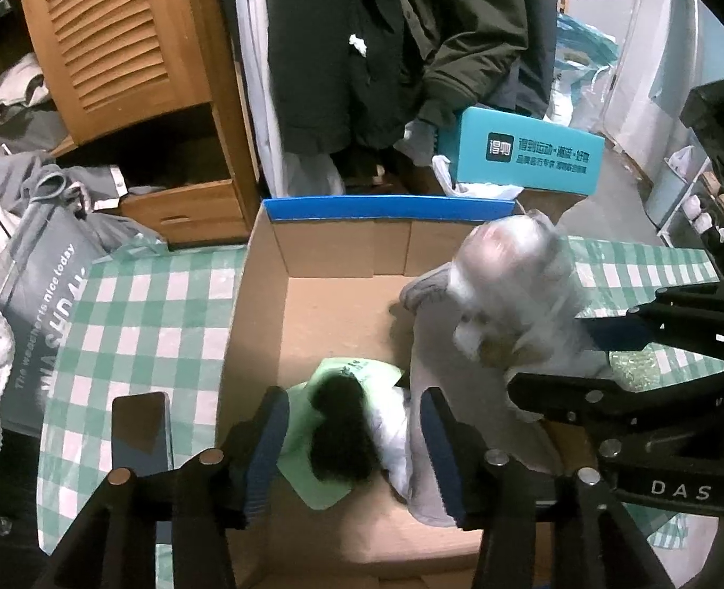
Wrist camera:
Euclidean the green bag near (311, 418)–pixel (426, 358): 0.103 meters
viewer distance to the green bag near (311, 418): 0.244 meters
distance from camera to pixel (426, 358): 0.230 meters
